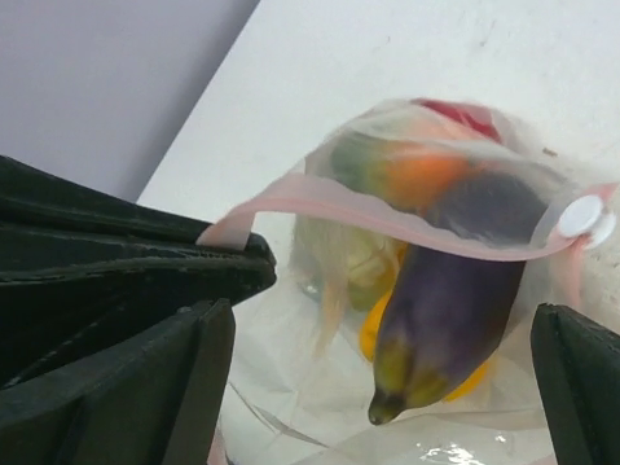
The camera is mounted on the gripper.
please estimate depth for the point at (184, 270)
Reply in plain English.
The point at (184, 270) sits 6.3 in from the camera.

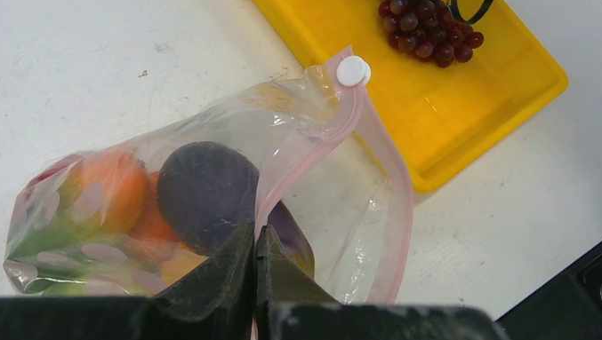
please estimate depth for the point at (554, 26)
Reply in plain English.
The point at (554, 26) sits 22.7 in from the camera.

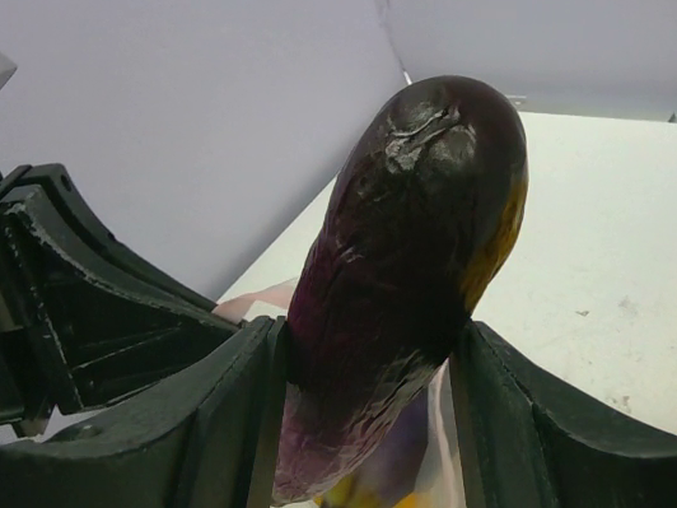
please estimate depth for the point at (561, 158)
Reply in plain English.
The point at (561, 158) sits 25.6 in from the camera.

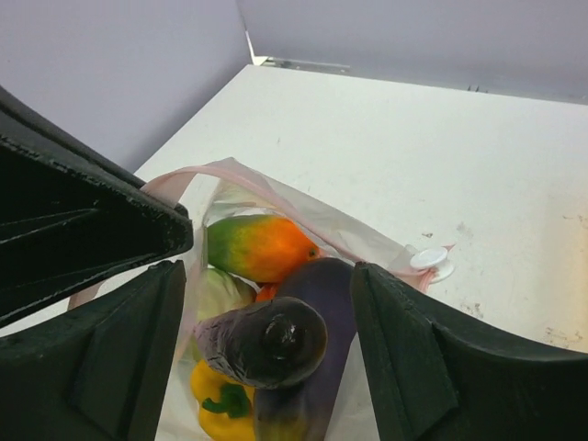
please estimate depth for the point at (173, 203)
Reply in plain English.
The point at (173, 203) sits 5.5 in from the camera.

